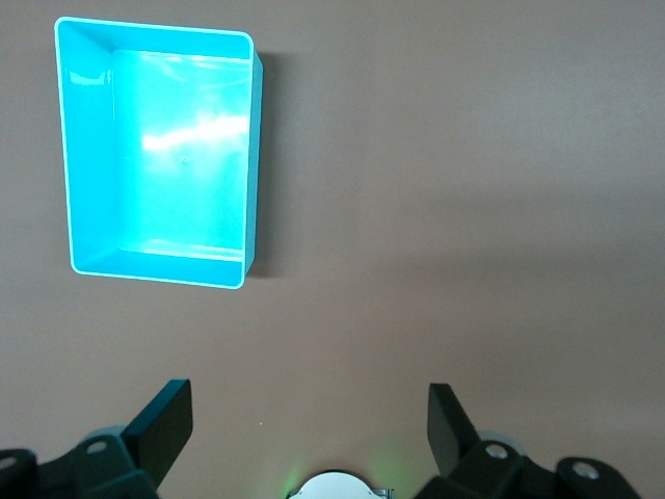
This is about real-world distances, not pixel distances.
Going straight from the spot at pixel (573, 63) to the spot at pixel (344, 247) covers 41.4cm.
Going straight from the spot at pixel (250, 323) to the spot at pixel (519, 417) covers 48.9cm.
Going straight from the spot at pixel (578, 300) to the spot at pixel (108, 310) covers 77.0cm.
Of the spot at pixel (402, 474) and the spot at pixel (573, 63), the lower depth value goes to the spot at pixel (573, 63).
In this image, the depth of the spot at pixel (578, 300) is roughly 63.9cm.
